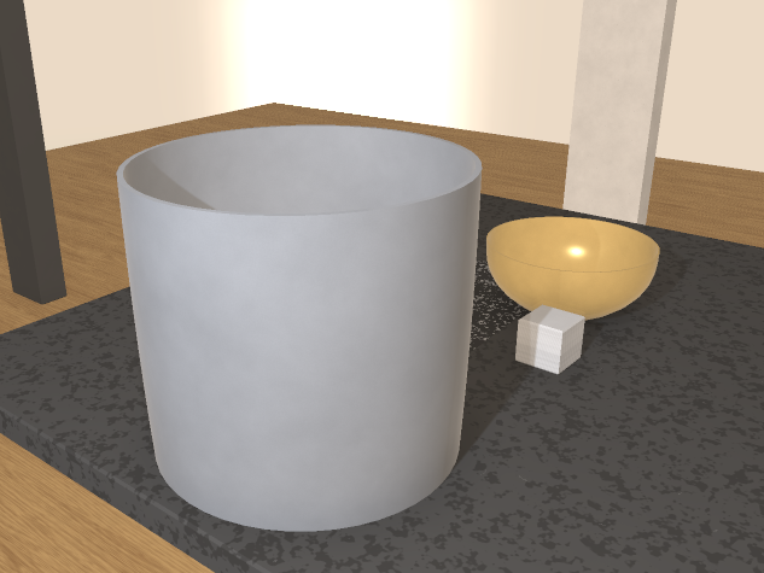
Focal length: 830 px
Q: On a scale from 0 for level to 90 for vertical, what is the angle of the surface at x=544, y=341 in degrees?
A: 90
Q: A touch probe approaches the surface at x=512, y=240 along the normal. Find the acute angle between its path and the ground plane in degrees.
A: 12
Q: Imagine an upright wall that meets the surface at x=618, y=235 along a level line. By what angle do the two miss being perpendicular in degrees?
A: 86
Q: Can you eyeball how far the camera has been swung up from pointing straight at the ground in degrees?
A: 67
